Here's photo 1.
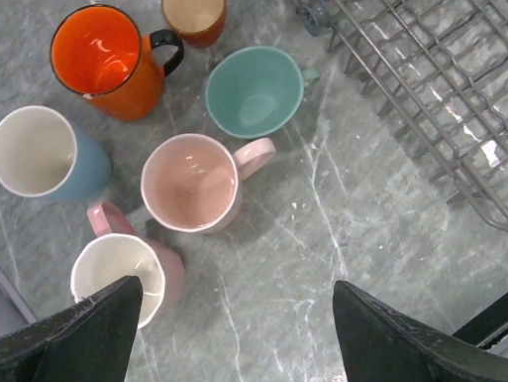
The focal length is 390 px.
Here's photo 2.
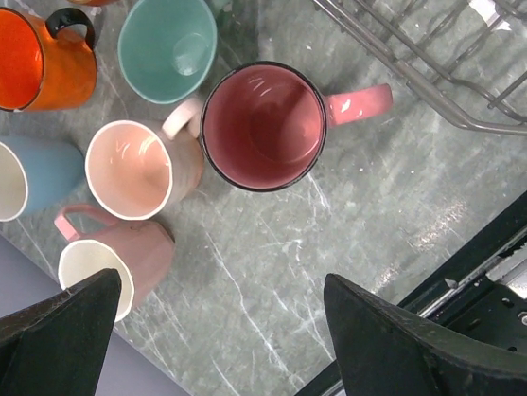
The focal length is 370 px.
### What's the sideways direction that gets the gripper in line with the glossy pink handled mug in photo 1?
left

